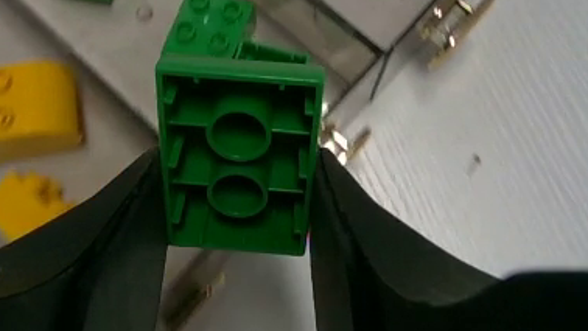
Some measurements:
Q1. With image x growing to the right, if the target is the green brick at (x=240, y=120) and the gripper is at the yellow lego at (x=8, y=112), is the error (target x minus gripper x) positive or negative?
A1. positive

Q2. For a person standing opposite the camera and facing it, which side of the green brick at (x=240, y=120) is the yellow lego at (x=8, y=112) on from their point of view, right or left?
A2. right

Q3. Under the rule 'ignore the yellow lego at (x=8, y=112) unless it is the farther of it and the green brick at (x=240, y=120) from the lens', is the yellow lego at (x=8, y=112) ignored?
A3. no

